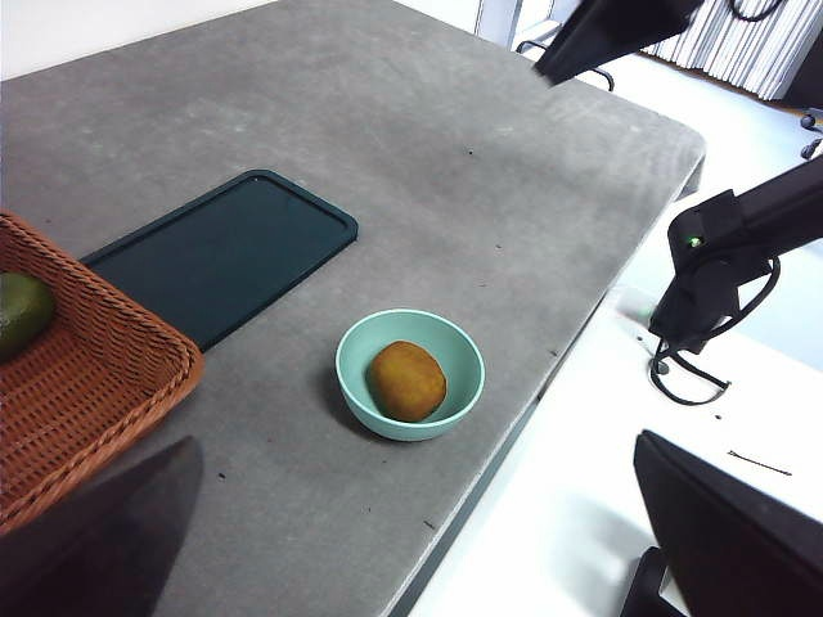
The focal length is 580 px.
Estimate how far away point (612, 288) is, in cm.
64.6
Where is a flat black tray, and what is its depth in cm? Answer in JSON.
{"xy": [220, 251], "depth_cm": 59.2}
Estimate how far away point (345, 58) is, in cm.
94.7
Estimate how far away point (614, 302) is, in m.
0.626
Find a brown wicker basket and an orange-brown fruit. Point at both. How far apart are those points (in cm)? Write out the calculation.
Brown wicker basket: pixel (77, 373), depth ≈ 46.4 cm
Orange-brown fruit: pixel (408, 381), depth ≈ 46.6 cm
Gap across the image ≈ 26.1 cm
Depth gap = 46.6 - 46.4 = 0.2 cm
Straight-line distance = sqrt(gap across the image^2 + depth gap^2) = sqrt(26.1^2 + 0.2^2) = 26.1 cm
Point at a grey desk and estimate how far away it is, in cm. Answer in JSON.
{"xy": [515, 193], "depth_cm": 75.0}
